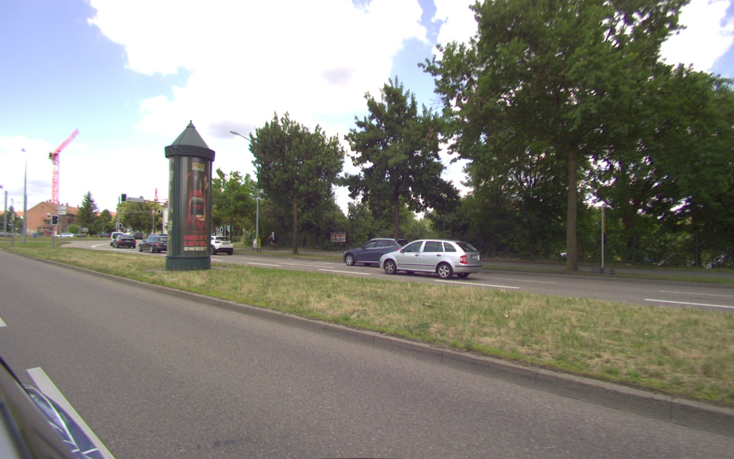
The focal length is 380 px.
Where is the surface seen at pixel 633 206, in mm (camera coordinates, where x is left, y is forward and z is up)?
(-14875, 20857, 1139)

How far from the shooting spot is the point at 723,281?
43.0ft

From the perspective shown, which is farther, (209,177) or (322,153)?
(322,153)

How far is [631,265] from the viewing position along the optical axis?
65.7ft

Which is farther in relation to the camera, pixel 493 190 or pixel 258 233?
pixel 258 233

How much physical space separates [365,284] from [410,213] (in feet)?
77.4

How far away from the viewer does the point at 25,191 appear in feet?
131

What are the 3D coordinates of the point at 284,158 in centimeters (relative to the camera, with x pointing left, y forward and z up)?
(585, 2927, 520)

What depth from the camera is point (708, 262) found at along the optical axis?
1862 centimetres

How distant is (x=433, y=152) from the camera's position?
22144mm

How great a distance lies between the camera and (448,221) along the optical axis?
93.1ft

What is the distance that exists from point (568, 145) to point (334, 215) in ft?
71.3

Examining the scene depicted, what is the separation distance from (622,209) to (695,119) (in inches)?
256

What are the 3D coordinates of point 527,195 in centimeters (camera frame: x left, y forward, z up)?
(-976, 2235, 188)

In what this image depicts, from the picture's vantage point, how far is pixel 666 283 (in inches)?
544

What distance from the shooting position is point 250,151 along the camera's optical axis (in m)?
30.0

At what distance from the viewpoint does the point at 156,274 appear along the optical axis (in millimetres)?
12705

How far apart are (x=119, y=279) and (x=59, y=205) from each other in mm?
52891

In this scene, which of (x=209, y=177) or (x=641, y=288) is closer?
(x=641, y=288)

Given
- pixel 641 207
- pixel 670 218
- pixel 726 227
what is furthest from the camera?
pixel 670 218

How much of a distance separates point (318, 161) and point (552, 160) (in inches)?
614

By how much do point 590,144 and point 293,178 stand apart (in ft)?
62.3

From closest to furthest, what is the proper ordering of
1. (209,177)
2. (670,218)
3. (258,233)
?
(209,177), (670,218), (258,233)
